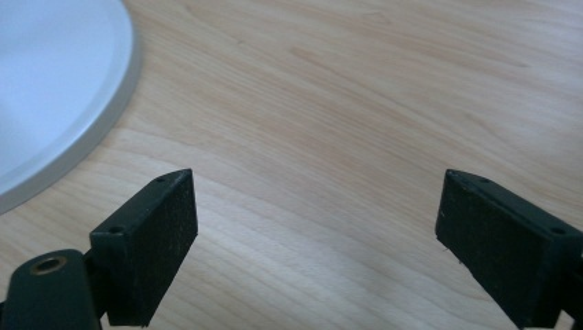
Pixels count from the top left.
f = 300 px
Q: What is the depth value of point (x=118, y=256)?
A: 6.2 cm
Q: What is the depth value of point (x=213, y=158)?
A: 16.4 cm
Q: What is the depth value of point (x=230, y=158)?
A: 16.4 cm
